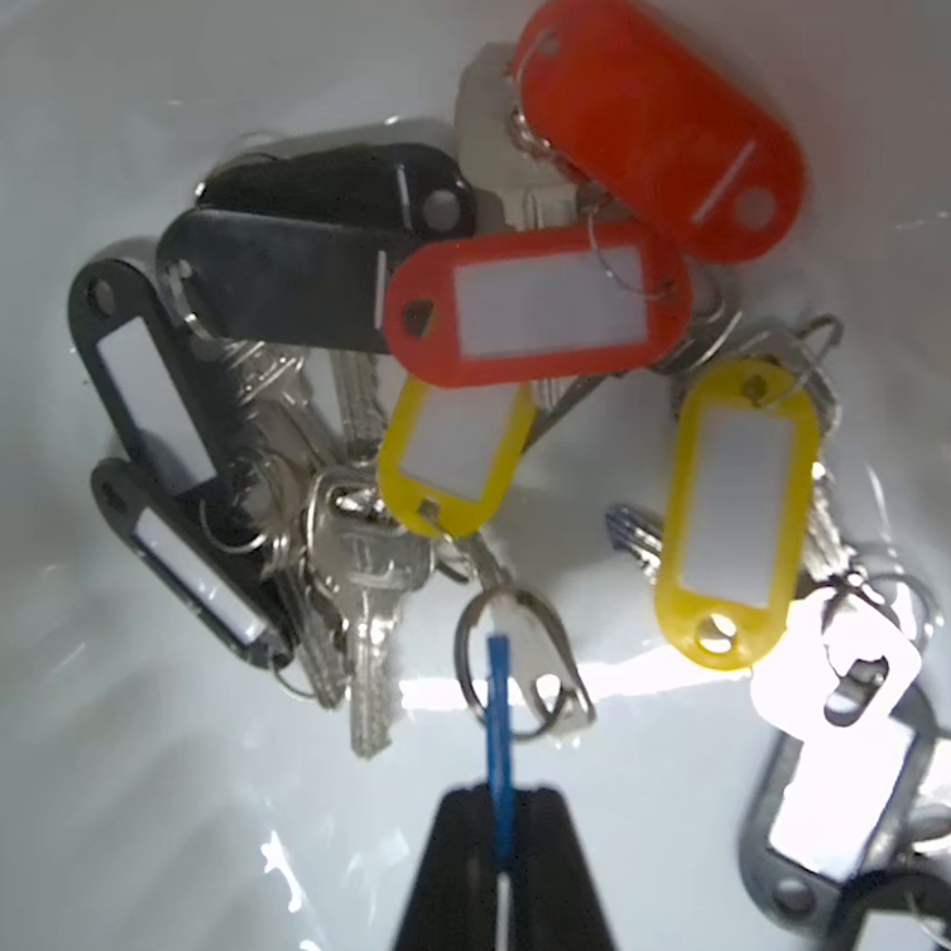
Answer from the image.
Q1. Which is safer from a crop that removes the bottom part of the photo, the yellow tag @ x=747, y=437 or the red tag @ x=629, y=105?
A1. The red tag.

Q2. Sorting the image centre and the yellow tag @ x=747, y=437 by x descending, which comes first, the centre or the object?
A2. The object.

